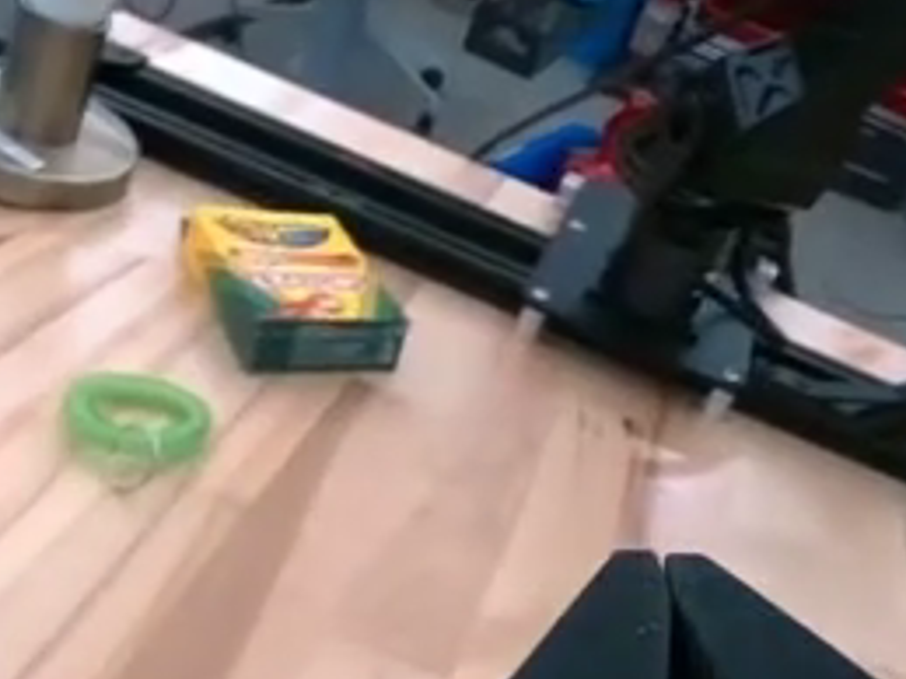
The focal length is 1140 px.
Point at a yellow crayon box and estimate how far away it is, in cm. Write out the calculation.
Pixel: (278, 264)
Endpoints: (208, 288), (383, 288)
Size in the image = 383 - 208 = 175 px
Physical size ≈ 7.7 cm
Depth = focal length × physical size / size in the image = 1140 × 7.7 / 175 = 50.2 cm
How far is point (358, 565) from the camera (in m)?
0.410
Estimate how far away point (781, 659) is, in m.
0.081
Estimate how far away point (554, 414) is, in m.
0.542
